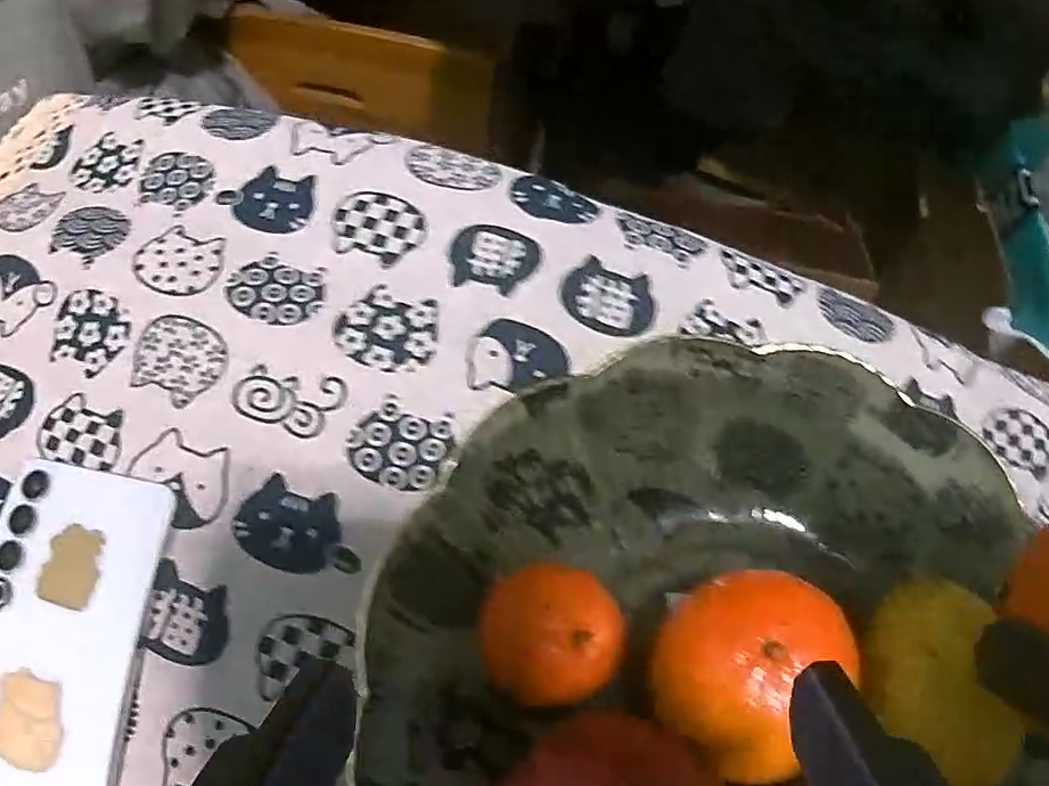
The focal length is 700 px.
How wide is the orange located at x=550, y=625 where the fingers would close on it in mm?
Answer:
42 mm.
